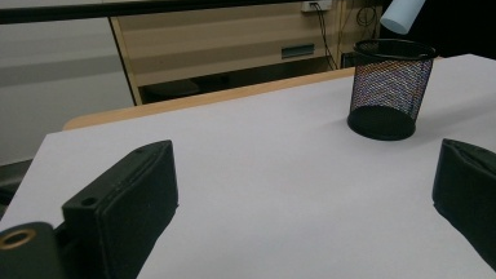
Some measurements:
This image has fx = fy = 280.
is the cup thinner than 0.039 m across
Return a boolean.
false
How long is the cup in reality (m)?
about 0.124 m
